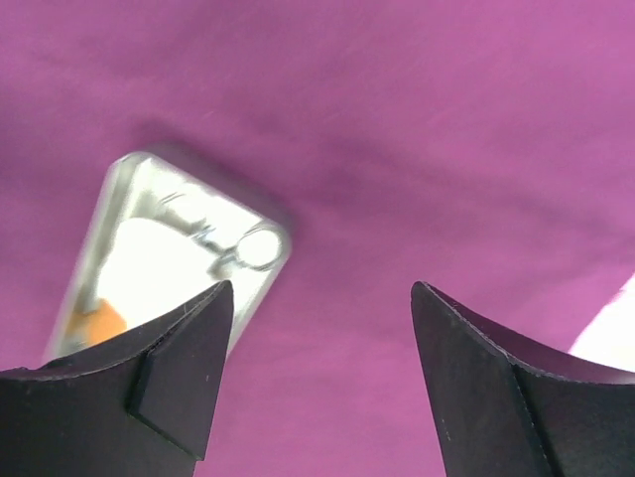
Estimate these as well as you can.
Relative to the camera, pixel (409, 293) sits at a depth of 221 millimetres.
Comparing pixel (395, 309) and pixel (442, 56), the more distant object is pixel (395, 309).
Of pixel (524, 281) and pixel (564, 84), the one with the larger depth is pixel (524, 281).
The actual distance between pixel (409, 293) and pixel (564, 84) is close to 124 millimetres.
